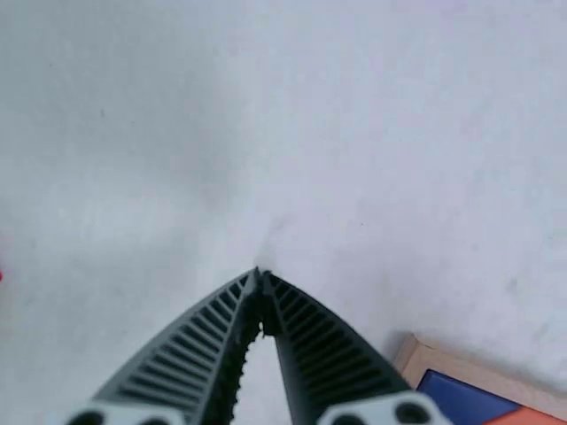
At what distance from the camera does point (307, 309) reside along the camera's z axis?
0.358 feet

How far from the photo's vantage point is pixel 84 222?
5.90 inches

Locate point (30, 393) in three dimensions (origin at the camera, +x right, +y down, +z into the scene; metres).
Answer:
(-0.104, 0.075, 0.164)

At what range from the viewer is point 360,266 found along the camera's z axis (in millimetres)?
161

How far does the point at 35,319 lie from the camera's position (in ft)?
0.516

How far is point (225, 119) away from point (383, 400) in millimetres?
105

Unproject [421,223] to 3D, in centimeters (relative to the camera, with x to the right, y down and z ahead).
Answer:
(5.4, 0.4, 15.8)

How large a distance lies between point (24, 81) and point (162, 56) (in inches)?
1.91

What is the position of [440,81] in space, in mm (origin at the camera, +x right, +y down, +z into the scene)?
(57, -48, 147)

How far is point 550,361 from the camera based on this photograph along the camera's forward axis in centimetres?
17.6

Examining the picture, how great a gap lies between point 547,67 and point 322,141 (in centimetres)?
8.8

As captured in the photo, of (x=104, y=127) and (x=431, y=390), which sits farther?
(x=431, y=390)

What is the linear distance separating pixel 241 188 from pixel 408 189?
6.4 cm

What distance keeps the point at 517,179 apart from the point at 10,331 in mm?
208

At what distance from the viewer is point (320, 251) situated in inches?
6.22

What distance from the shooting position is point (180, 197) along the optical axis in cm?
15.0

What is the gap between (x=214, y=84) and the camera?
0.466 ft

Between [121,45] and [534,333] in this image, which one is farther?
[534,333]

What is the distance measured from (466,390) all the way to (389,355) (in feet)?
0.114

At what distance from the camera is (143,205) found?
15.0 centimetres

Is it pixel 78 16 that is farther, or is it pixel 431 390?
pixel 431 390
